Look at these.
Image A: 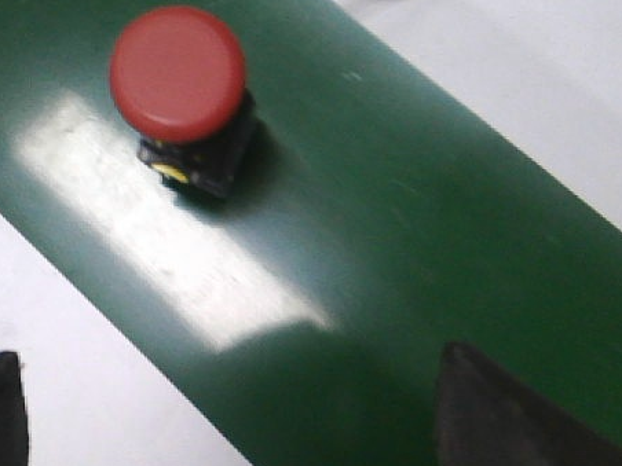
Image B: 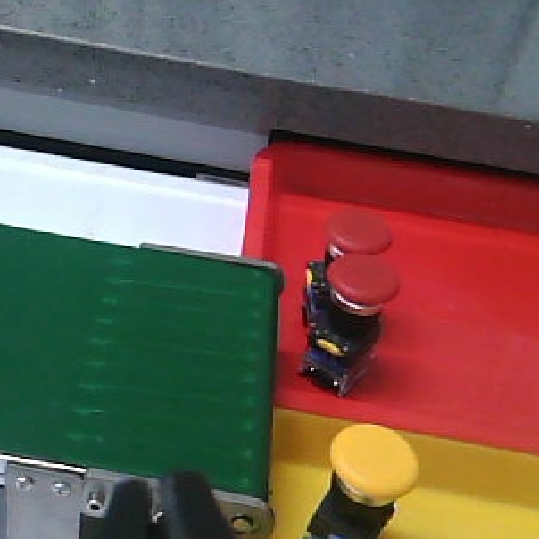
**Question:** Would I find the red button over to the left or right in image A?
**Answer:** Left

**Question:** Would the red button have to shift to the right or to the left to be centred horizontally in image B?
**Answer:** Left

